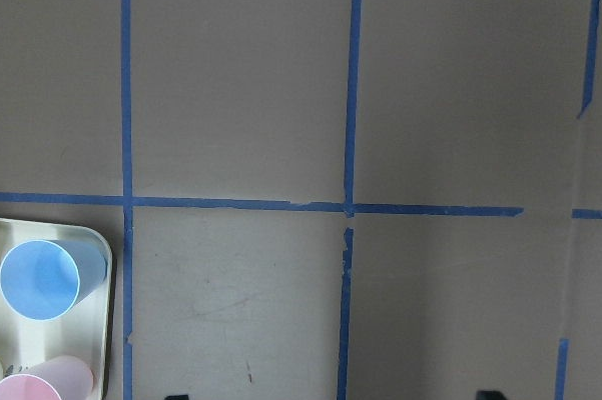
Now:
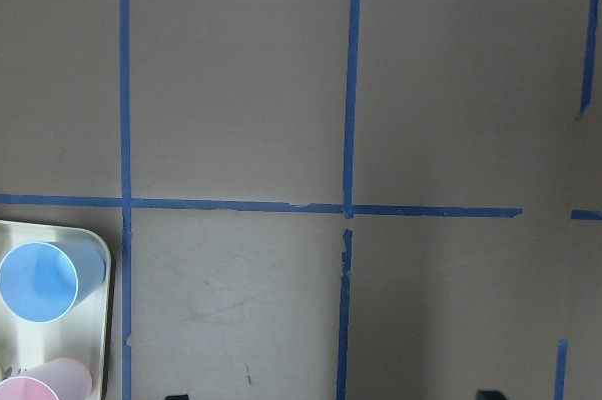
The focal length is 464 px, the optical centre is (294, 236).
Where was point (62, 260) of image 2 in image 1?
[64, 258]
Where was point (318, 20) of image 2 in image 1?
[319, 19]
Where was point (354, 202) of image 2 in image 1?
[354, 201]
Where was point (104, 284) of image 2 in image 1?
[105, 282]
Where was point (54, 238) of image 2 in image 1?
[55, 236]
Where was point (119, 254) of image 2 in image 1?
[120, 252]
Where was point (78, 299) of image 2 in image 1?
[80, 297]
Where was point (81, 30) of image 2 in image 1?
[83, 28]
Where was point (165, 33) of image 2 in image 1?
[167, 32]
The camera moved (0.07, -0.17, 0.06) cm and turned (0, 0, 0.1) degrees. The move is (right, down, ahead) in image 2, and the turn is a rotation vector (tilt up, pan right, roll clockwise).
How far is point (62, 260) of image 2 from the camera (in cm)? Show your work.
Match in image 1: (64, 258)
Lens distortion: small
Without the rotation = (64, 258) rotated by (0, 0, -0.1) degrees = (64, 258)
Disparity in x = 64 - 62 = 2 px, too small to triangulate
Estimated depth: about 49.6 cm
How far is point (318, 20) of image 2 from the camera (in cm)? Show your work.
Match in image 1: (319, 19)
Lens distortion: small
Without the rotation = (319, 19) rotated by (0, 0, -0.1) degrees = (319, 19)
Disparity in x = 319 - 318 = 1 px, too small to triangulate
Estimated depth: about 47.9 cm
